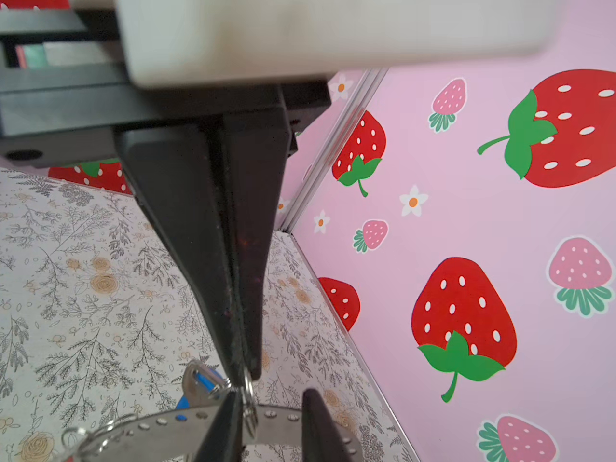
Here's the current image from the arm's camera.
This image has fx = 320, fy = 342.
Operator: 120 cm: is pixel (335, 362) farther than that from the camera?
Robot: No
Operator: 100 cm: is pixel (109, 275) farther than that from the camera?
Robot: No
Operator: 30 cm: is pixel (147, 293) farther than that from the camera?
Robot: Yes
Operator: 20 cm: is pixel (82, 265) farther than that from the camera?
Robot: Yes
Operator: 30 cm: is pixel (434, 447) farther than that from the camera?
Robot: Yes
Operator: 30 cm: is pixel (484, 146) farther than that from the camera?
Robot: Yes
